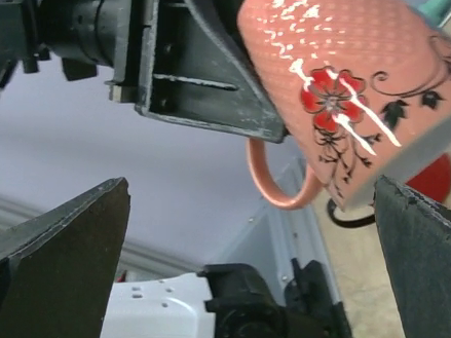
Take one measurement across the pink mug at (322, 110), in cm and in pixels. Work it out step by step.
Real span ≈ 11.1 cm
Edges: (260, 191), (406, 3)
Apparent span = √((406 - 260)² + (191 - 3)²) = 238 px
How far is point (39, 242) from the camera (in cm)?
8.8
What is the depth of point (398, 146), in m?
0.152
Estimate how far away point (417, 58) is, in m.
0.156
